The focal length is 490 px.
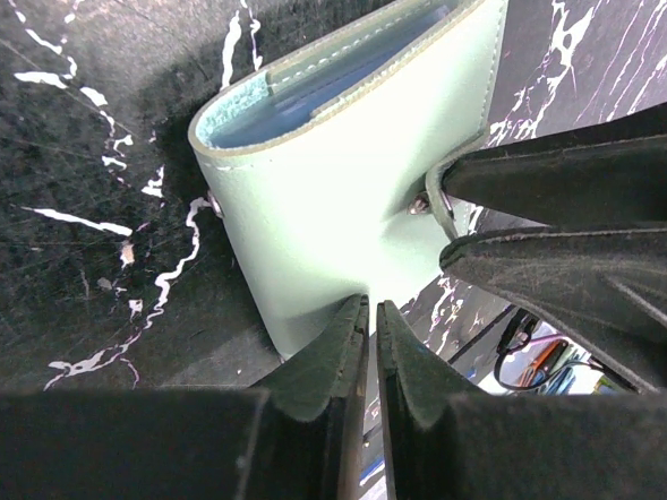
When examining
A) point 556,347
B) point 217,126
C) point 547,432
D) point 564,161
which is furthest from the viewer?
point 556,347

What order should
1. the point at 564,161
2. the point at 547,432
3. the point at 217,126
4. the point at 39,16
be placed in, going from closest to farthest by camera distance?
the point at 547,432 → the point at 39,16 → the point at 217,126 → the point at 564,161

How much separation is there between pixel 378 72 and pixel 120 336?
0.251 feet

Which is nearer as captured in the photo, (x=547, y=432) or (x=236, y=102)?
(x=547, y=432)

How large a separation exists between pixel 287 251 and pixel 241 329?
0.042 meters

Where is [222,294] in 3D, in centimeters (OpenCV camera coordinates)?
(-2.7, 1.1, 12.4)

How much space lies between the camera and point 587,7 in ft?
0.548

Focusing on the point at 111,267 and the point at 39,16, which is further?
the point at 111,267

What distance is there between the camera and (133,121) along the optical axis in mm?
81

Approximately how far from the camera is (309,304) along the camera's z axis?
0.429 feet

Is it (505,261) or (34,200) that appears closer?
(34,200)

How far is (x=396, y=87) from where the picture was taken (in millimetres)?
94

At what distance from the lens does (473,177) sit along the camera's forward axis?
0.124 metres

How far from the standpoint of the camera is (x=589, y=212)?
131mm

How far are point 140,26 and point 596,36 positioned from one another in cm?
18.4

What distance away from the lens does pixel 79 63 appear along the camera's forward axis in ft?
0.231

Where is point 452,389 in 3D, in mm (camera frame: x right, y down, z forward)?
(19, 23, 78)

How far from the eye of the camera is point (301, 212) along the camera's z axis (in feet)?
0.327

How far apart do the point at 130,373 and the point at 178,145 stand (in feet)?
0.193

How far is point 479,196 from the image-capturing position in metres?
0.131

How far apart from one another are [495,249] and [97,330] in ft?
0.283

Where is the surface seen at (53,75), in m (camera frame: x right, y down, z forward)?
(-0.038, -0.024, 0.069)

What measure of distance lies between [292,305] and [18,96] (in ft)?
0.249
